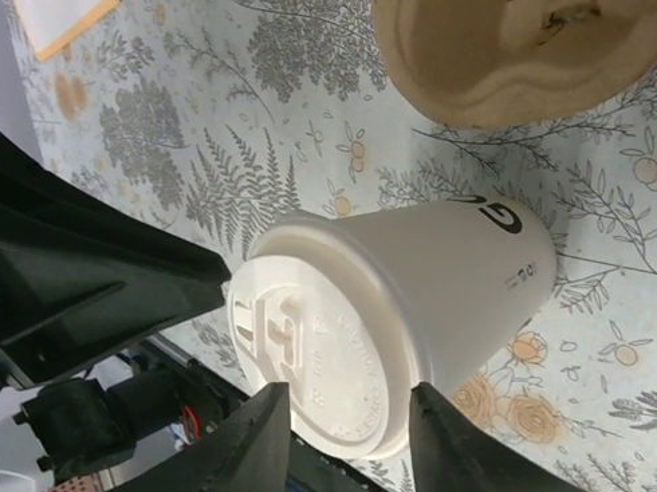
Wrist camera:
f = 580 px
Sideways distance, fingertips to the cup?
right: 0.9 centimetres
